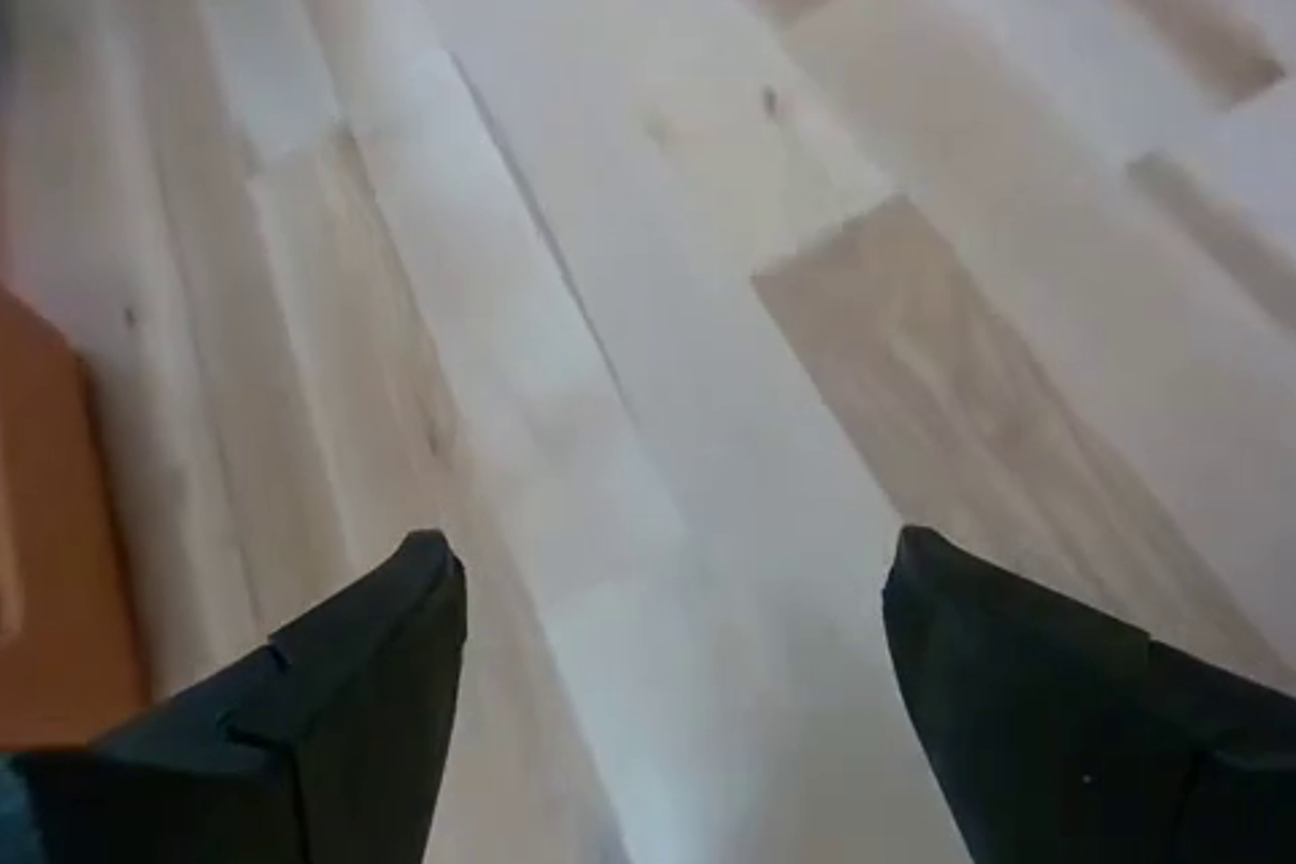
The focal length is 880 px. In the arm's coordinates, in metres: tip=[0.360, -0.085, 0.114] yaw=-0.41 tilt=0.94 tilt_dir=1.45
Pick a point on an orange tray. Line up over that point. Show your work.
Orange tray: pixel (17, 495)
Spot straight below the gripper: (808, 731)
Offset right in the picture ~ -0.192 m
Offset up in the picture ~ 0.064 m
Picture right, in the arm's axes = (cos(yaw), sin(yaw)) = (cos(-0.41), sin(-0.41)) = (0.917, -0.399)
Picture up, in the arm's axes = (-sin(yaw), cos(yaw)) = (0.399, 0.917)
Move = offset right * picture right + offset up * picture up = -0.192 * (0.917, -0.399) + 0.064 * (0.399, 0.917) = (-0.151, 0.135) m
Target = tip + move = (0.360, -0.085) + (-0.151, 0.135) = (0.209, 0.050) m
Length of the move = sqrt((-0.151)**2 + 0.135**2) = 0.203 m
Already lined up (within 0.02 m)? 0.203 >= 0.02, so no
